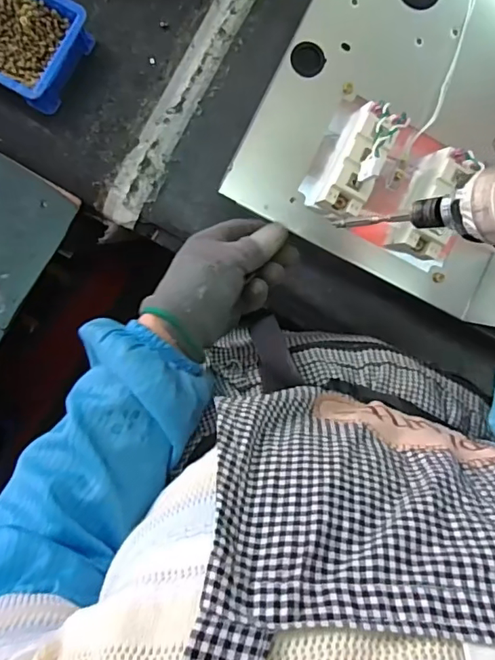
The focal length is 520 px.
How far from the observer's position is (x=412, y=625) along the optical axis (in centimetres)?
18.5

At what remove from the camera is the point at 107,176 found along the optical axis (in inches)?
20.05

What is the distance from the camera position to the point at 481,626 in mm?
187

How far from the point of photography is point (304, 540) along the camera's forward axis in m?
0.20

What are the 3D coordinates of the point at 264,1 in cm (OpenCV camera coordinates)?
(1.8, -34.5, 50.3)

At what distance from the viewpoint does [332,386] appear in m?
0.37

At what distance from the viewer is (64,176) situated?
0.51m

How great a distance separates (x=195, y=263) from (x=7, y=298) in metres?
0.23

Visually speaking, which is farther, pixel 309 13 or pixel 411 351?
pixel 411 351

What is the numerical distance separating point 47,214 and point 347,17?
34.0 centimetres

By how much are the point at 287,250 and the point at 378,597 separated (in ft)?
0.98

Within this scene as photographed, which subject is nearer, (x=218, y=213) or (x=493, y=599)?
(x=493, y=599)

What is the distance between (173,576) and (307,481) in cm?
6.3

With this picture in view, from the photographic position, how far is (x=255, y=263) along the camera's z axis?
1.369 feet

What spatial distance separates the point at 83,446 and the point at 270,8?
457 mm

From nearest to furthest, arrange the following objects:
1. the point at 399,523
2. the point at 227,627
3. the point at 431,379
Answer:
the point at 227,627
the point at 399,523
the point at 431,379

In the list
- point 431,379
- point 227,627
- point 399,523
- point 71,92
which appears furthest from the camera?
point 71,92

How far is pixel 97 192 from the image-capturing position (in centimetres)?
51.3

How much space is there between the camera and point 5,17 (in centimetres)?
46.5

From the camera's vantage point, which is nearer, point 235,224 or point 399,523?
point 399,523

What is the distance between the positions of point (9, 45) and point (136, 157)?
0.16 m

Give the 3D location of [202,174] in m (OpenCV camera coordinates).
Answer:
(-0.046, -0.161, 0.513)

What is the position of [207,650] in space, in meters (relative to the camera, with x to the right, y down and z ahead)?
(-0.012, 0.098, 0.174)
